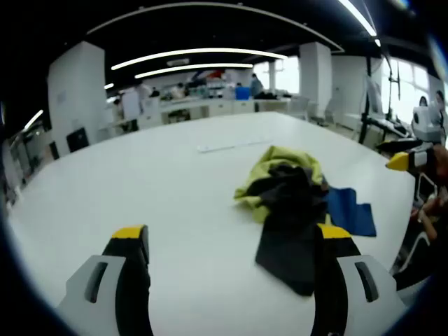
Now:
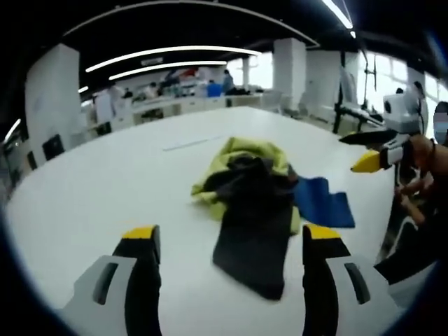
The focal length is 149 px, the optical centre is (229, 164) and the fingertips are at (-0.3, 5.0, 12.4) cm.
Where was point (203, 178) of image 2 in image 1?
[246, 183]
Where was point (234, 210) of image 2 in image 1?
[276, 214]
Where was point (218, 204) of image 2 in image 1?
[261, 208]
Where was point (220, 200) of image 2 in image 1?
[263, 205]
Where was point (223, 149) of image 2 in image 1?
[264, 156]
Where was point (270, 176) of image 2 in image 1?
[311, 185]
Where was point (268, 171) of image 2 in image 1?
[309, 180]
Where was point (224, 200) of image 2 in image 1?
[267, 205]
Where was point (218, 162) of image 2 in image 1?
[259, 169]
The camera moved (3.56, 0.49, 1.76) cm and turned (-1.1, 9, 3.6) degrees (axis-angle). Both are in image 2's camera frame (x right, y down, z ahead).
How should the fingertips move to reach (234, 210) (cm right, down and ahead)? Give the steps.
Match in image 1: (276, 214)
Lens distortion: too large to triangulate
Estimated depth ≈ 21.0 cm
Right of the camera ≈ 0.8 cm
Down from the camera ≈ 6.6 cm
From the fingertips = (right, down, depth) - fingertips = (0.8, 6.6, 21.0) - (-0.3, 5.0, 12.4) = (1.1, 1.6, 8.6) cm
Would closing now pinch that exact spot? no
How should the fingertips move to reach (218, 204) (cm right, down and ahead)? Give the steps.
Match in image 1: (261, 208)
Lens distortion: too large to triangulate
Estimated depth ≈ 22.2 cm
Right of the camera ≈ -1.8 cm
Down from the camera ≈ 6.0 cm
From the fingertips = (right, down, depth) - fingertips = (-1.8, 6.0, 22.2) - (-0.3, 5.0, 12.4) = (-1.5, 1.0, 9.8) cm
Would closing now pinch that exact spot? no
